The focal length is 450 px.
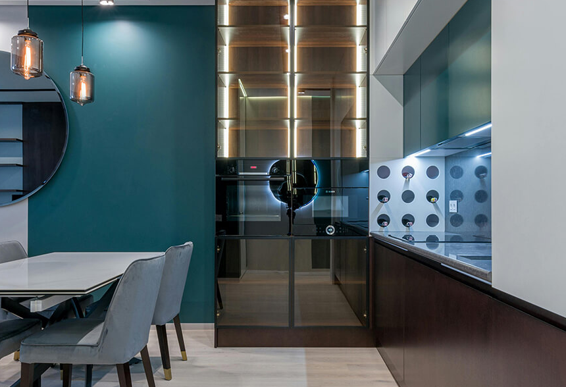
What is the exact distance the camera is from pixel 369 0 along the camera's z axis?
3550 millimetres

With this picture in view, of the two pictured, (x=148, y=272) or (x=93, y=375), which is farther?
(x=93, y=375)

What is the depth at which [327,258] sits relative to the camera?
11.5 feet

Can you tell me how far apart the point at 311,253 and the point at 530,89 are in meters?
2.48

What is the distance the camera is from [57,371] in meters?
2.90

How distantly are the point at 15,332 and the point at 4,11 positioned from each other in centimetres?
308

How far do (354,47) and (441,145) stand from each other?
127 cm

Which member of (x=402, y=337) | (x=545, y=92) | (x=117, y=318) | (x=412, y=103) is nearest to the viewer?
(x=545, y=92)

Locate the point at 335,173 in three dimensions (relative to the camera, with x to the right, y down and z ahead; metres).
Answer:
(0.41, -0.16, 3.55)

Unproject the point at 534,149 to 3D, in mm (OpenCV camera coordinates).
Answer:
(629, -111, 1135)

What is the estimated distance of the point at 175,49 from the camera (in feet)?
12.8

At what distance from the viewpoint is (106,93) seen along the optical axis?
153 inches

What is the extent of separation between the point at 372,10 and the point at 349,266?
200cm

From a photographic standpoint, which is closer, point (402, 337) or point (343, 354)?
point (402, 337)

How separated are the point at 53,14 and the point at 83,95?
4.71 feet

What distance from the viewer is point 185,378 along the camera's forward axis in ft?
9.18

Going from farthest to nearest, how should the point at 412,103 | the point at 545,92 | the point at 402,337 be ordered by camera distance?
the point at 412,103, the point at 402,337, the point at 545,92

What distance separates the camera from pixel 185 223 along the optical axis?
3884 millimetres

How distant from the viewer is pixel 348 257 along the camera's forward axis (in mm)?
3506

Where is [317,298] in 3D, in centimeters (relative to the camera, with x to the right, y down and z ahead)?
(27, 81, 347)

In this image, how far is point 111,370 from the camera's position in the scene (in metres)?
2.90

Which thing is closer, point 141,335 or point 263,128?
point 141,335

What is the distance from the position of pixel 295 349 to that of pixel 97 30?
10.4 ft
